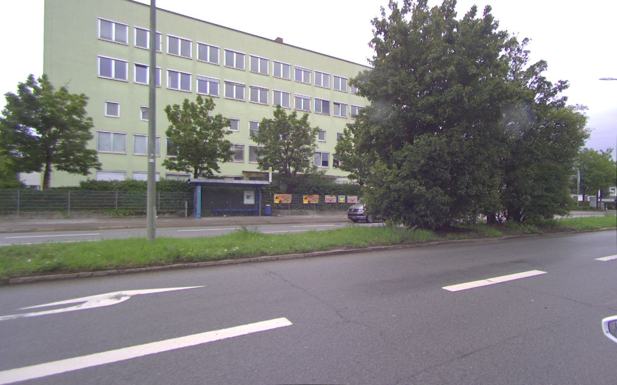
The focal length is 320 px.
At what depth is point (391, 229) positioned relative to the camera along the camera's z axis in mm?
9546

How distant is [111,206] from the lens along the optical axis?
2049 centimetres

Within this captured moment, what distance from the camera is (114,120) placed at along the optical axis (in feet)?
94.8

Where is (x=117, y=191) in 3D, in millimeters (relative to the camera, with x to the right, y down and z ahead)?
(-12791, -234, 20885)

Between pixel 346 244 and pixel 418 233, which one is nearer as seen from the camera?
pixel 346 244

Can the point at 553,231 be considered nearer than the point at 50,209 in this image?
Yes

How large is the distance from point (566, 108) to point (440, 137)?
6952mm

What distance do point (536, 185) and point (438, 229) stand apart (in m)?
5.77

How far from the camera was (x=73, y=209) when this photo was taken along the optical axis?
19.4 meters

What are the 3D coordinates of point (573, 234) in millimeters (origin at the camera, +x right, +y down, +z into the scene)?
(10714, 1546, 12892)

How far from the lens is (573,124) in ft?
43.5

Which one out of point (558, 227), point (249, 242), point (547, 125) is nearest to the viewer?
point (249, 242)

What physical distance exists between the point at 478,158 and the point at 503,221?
4.96 metres

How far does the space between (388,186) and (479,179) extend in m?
3.27

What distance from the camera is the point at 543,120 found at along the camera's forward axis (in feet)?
40.9

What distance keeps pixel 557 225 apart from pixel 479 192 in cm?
642

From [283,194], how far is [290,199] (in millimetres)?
916

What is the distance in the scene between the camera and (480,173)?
10668mm

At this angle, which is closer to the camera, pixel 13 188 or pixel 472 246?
pixel 472 246

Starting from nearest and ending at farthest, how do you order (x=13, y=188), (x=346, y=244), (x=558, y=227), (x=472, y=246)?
(x=346, y=244) < (x=472, y=246) < (x=558, y=227) < (x=13, y=188)

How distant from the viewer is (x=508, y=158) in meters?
13.0

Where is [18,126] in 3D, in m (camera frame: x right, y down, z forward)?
(-16.13, -3.63, 17.43)

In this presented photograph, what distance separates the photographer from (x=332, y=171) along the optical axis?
40.9 metres
